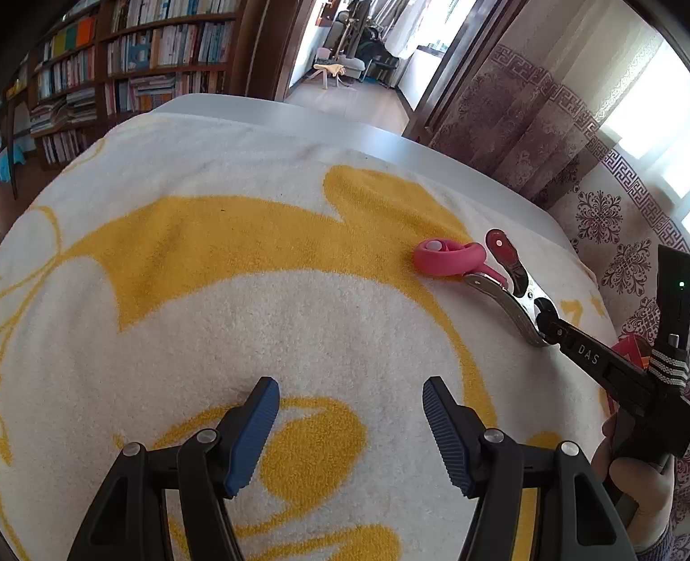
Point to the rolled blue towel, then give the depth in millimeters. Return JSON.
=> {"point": null, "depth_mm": null}
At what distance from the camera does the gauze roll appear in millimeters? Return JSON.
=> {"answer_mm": null}
